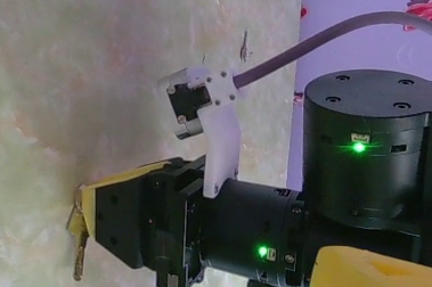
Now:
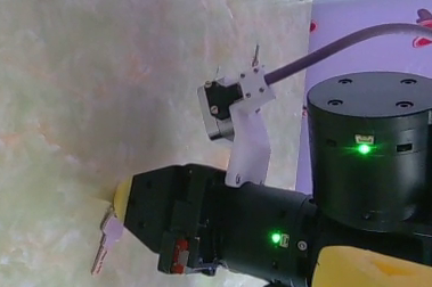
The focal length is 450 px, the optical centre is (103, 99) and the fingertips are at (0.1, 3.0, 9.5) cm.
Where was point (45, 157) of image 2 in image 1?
[22, 151]
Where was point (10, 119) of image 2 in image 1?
out of view
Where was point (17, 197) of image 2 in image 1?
out of view
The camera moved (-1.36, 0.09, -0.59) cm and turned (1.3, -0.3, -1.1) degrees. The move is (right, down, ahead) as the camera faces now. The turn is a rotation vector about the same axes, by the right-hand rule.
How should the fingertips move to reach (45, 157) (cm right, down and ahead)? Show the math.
Same point in image 1: (22, 151)
Lens distortion: small
Corrected for the turn = (22, 151) rotated by (-1.3, 0.3, 1.1) degrees = (23, 160)
Disparity in x = 23 - 45 = -22 px
Pixels from centre = 23 - 103 = -80 px
Depth = (focal length × move right - pixels from centre × move ahead) / disparity = (450 × (-1.36) - (-80) × (-0.59)) / (-22) = (-612 - 47.2) / (-22) = -659.2 / (-22) = 30.0 cm
Right of the camera = (x - centre x) × depth / focal length = (45 - 103) × 30.0 / 450 = -3.9 cm
Down from the camera = (y - centre y) × depth / focal length = (157 - 99) × 30.0 / 450 = 3.9 cm
Offset = (right, down, depth) - fingertips = (-3.9, 3.9, 30.0) - (0.1, 3.0, 9.5) = (-4.0, 0.9, 20.5) cm
Between the fingers? no
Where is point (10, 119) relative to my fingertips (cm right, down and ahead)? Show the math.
Same point in image 1: out of view, so can't triangulate
Depth by eye ≈ 27.3 cm
Right of the camera = (x - centre x) × depth / focal length = (10 - 103) × 27.3 / 450 = -5.6 cm
Down from the camera = (y - centre y) × depth / focal length = (119 - 99) × 27.3 / 450 = 1.2 cm
Offset = (right, down, depth) - fingertips = (-5.6, 1.2, 27.3) - (0.1, 3.0, 9.5) = (-5.7, -1.8, 17.8) cm
Between the fingers? no
